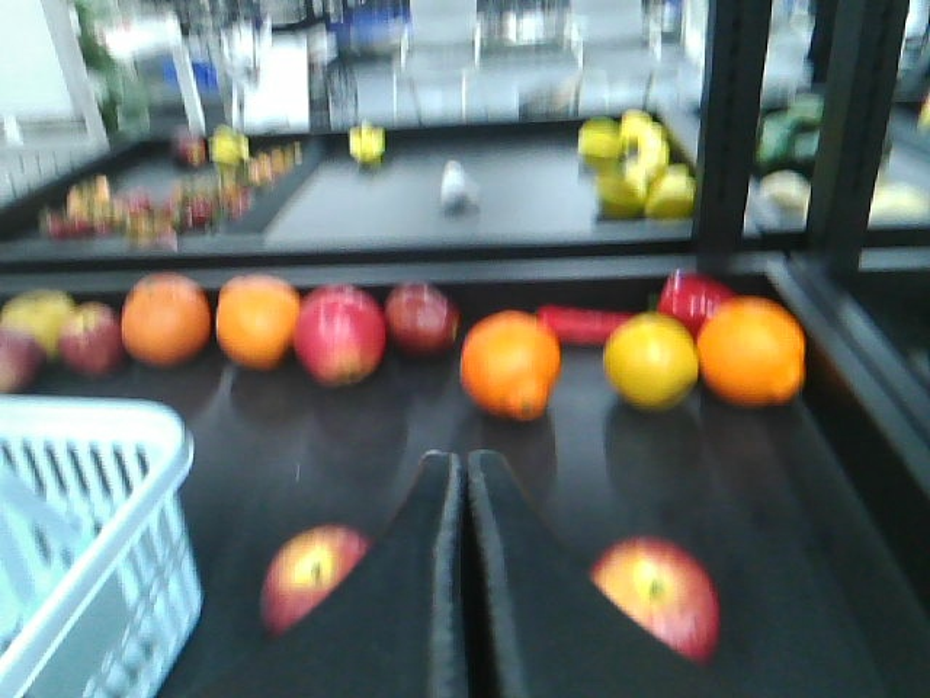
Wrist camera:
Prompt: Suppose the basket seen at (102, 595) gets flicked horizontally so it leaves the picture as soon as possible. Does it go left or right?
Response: left

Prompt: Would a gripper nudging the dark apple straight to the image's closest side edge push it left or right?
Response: right

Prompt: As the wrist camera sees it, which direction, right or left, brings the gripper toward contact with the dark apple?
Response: right

